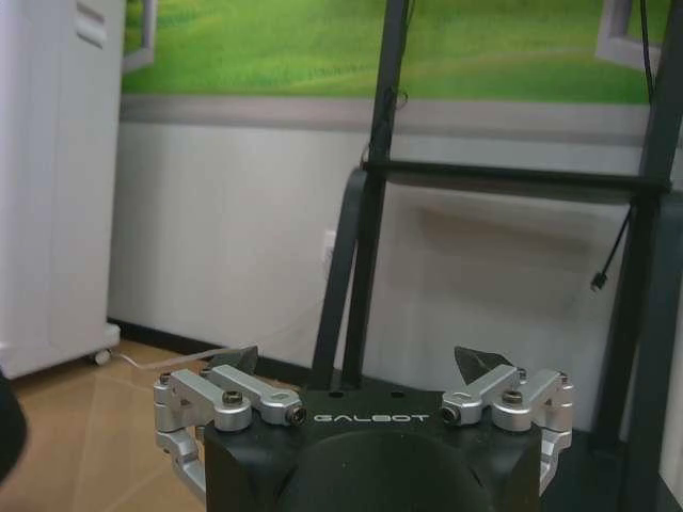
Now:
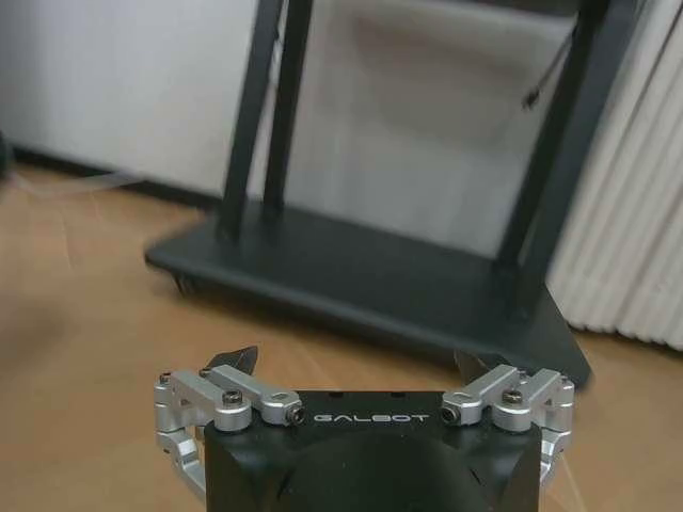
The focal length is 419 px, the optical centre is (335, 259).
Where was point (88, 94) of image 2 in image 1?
[191, 279]
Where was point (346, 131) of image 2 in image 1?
[418, 306]
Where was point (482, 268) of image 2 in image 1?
[578, 449]
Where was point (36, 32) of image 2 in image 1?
[157, 233]
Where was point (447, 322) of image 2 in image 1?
out of view
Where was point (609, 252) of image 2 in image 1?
out of view
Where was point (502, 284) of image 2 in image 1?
[604, 472]
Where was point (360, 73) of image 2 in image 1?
[428, 254]
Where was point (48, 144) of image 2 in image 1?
[153, 320]
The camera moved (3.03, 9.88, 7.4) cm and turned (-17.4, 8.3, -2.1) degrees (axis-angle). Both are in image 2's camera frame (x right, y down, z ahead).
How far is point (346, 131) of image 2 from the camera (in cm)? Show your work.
Same point in image 1: (418, 306)
Lens distortion: small
Corrected for the turn = (418, 306) rotated by (17.4, -8.3, 2.1) degrees = (357, 180)
Parallax in y = 180 - 131 = 49 px
Pixels from centre = 180 - 259 = -79 px
Depth = (focal length × move down - pixels from centre × move ahead) / parallax = (419 × 9.88 - (-79) × 7.4) / 49 = (4139.72 - (-584.6)) / 49 = 4724.32 / 49 = 96.4 cm
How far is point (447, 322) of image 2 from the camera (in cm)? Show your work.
Same point in image 1: out of view, so can't triangulate
Depth by eye ≈ 62.5 cm
